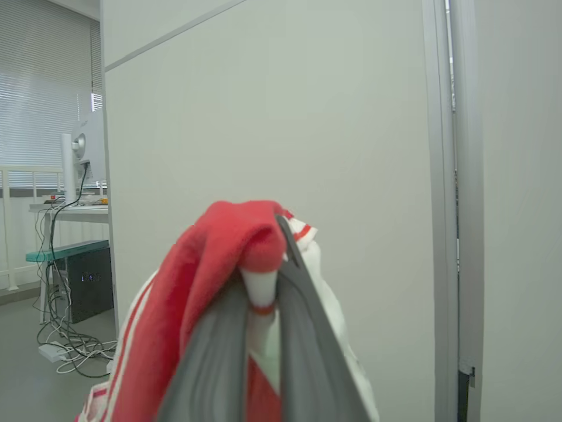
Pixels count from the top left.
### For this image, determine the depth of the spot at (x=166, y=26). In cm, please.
Around 80.8 centimetres.

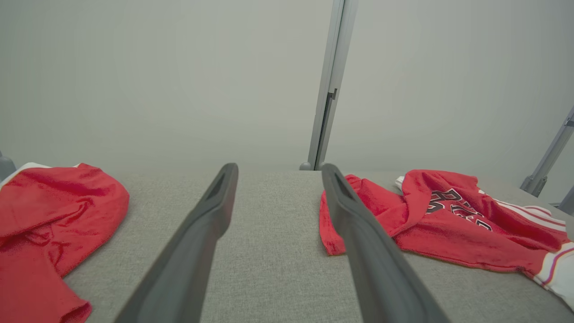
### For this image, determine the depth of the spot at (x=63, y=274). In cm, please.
Around 21.0 centimetres.

